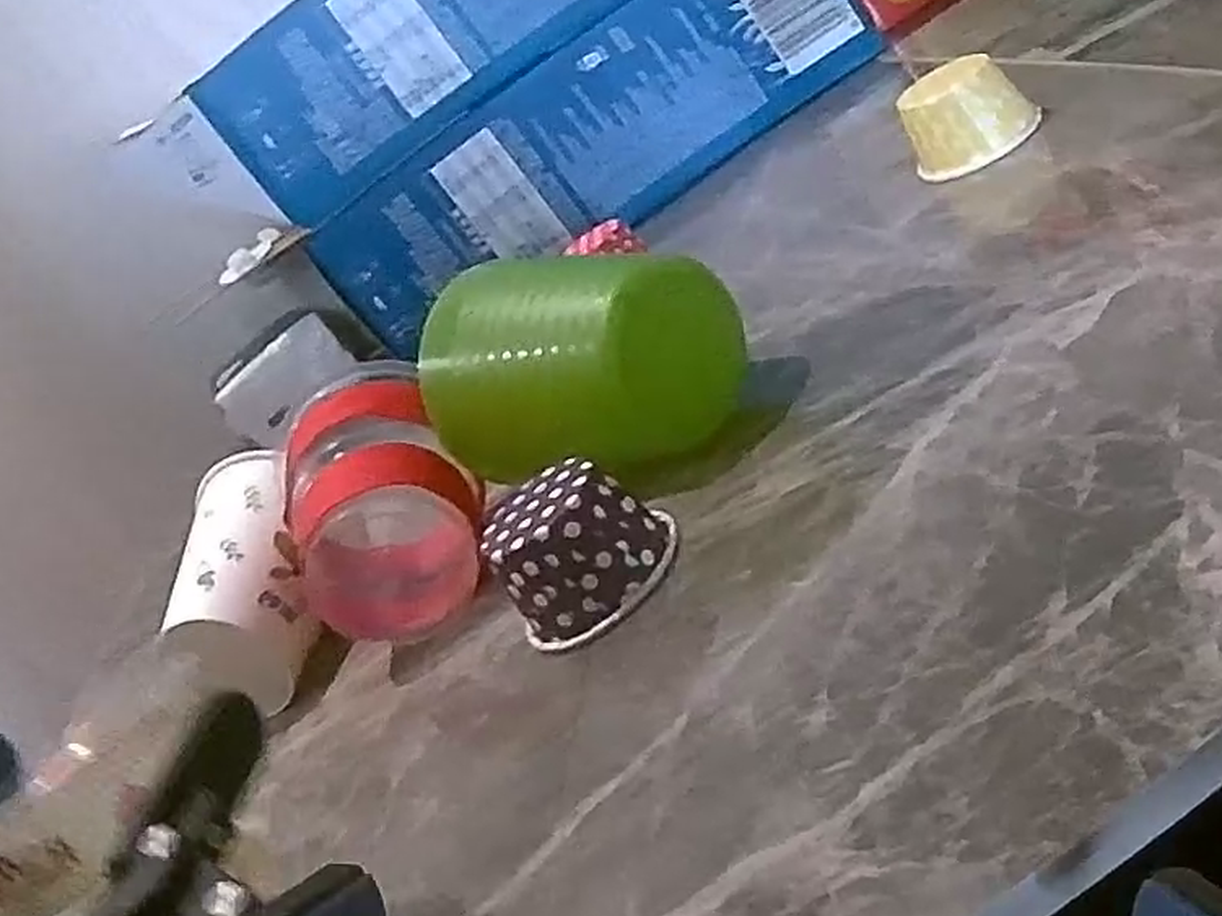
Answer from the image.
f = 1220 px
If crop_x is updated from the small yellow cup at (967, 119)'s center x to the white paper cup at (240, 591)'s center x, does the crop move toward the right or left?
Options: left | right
left

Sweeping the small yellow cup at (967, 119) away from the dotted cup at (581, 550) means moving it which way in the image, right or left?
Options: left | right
right

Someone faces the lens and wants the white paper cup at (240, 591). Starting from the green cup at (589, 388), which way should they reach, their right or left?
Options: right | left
right

